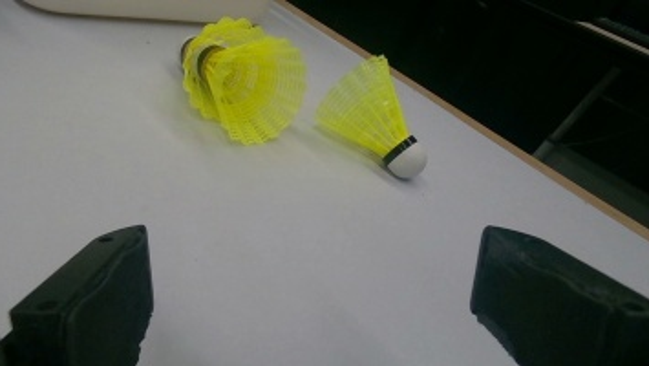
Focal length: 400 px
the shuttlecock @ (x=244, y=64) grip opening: 83 mm.
